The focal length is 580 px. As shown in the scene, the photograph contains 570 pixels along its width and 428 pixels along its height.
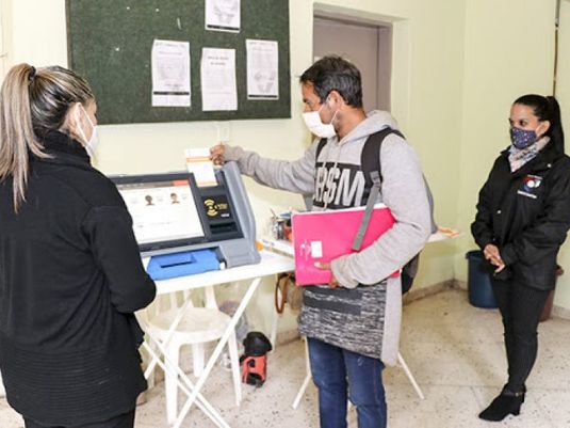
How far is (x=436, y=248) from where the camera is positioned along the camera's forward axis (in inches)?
171

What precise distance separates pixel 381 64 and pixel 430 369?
2051 millimetres

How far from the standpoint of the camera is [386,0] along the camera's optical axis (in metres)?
3.61

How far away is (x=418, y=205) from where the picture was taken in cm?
167

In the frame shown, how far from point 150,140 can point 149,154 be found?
0.21 feet

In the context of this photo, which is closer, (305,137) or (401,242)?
(401,242)

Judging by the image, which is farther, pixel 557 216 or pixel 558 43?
pixel 558 43

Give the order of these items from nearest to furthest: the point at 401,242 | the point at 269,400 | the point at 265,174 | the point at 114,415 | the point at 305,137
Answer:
the point at 114,415
the point at 401,242
the point at 265,174
the point at 269,400
the point at 305,137

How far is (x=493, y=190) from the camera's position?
2.58m

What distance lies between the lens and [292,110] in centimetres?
321

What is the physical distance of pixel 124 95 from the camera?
2542 mm

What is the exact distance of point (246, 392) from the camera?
9.29 ft

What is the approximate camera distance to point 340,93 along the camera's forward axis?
1796 millimetres

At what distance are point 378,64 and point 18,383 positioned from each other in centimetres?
327

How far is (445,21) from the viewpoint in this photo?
406 cm

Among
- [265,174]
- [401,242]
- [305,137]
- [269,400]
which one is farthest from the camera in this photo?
[305,137]

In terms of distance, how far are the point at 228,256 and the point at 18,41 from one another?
1282 mm

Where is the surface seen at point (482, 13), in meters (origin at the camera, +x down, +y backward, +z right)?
(-1.41, -4.11, 1.38)

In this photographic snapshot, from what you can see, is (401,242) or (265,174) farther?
(265,174)

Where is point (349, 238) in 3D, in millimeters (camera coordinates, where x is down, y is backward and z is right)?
(75, -1780, 198)

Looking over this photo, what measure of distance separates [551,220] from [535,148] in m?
0.31

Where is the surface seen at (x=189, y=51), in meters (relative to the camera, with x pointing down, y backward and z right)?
(-0.75, -2.70, -0.44)

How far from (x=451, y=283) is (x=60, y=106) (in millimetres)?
3781
